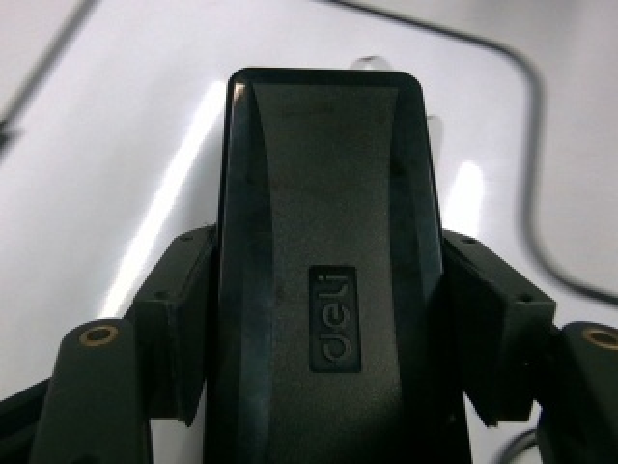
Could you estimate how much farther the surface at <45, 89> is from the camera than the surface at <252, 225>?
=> 52 mm
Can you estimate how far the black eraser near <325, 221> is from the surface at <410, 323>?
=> 25 mm
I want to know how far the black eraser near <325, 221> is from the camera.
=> 84 mm
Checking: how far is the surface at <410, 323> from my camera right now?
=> 78 mm
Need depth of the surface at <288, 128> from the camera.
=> 91 mm
